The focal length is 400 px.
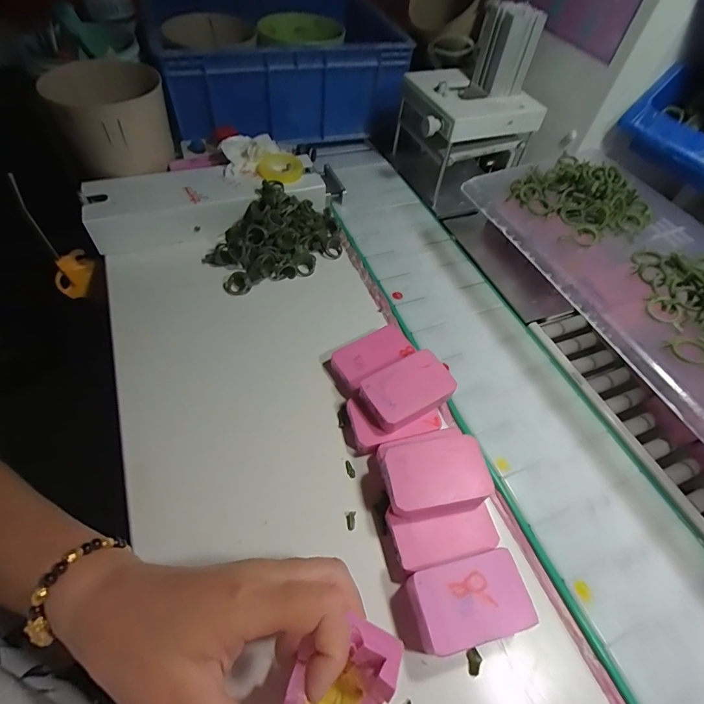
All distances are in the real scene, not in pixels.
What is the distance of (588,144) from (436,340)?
0.996 ft

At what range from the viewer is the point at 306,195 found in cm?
45.7

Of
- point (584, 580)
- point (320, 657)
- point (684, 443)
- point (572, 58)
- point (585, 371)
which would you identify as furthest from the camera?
point (572, 58)

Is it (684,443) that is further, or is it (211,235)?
(211,235)

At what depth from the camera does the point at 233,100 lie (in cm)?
51.0

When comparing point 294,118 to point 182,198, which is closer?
point 182,198

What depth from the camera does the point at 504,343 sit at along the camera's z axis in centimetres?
39.0

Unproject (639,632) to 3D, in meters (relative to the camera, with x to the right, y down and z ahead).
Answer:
(0.185, 0.180, 0.256)

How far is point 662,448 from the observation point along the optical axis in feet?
1.135

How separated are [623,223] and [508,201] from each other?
101mm

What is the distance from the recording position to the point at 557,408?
13.78 inches

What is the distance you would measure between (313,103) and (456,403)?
1.539ft

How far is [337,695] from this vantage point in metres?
0.220

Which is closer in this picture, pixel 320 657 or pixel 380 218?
pixel 320 657

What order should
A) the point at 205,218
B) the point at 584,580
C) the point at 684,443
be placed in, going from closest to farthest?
the point at 584,580 < the point at 684,443 < the point at 205,218

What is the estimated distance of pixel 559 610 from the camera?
0.270 meters

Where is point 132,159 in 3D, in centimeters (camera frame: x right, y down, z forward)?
(-27.4, -24.1, 49.8)

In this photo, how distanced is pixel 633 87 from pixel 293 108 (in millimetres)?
408

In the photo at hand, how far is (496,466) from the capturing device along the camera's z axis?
315mm

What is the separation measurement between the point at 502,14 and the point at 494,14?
22 millimetres

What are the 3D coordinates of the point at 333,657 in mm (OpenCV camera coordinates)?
(-9, 141, 185)

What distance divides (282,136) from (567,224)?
0.433 m

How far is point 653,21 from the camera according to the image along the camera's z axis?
0.374m
